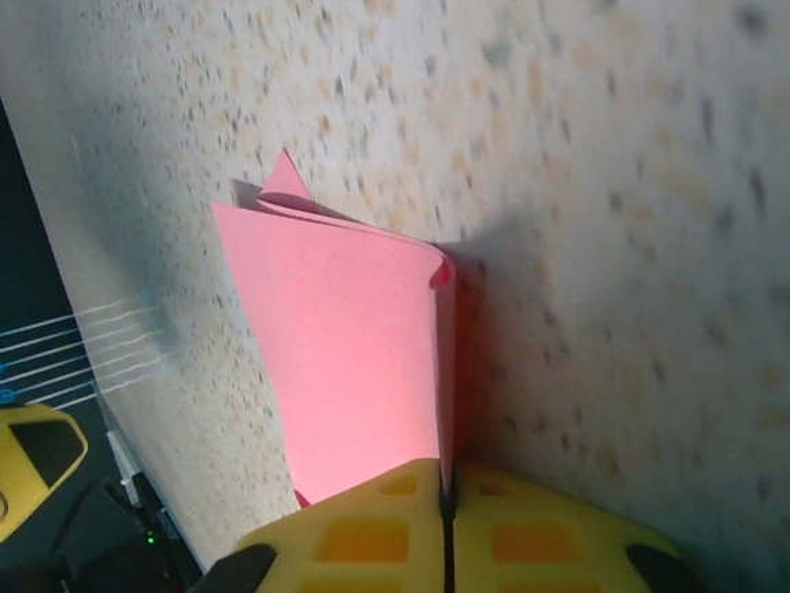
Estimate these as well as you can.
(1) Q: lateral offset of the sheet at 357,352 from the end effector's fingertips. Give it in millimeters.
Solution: Left 18 mm.
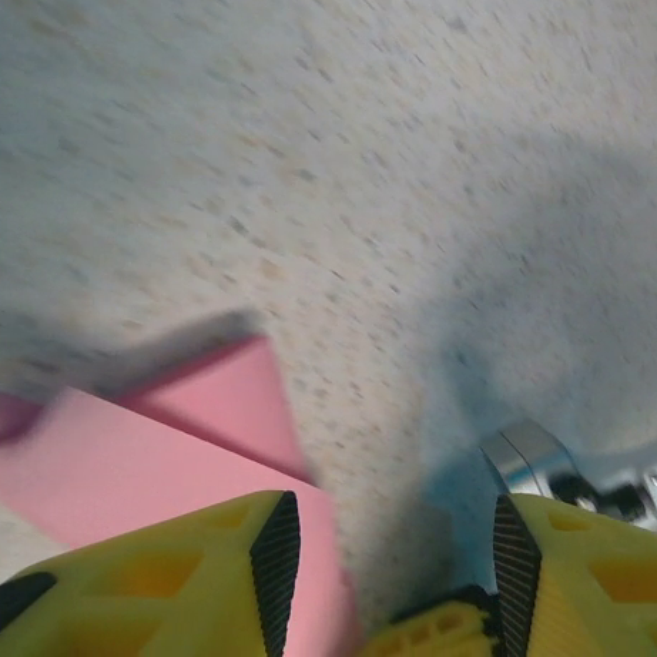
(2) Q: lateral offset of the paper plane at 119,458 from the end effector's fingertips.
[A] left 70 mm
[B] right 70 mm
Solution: A
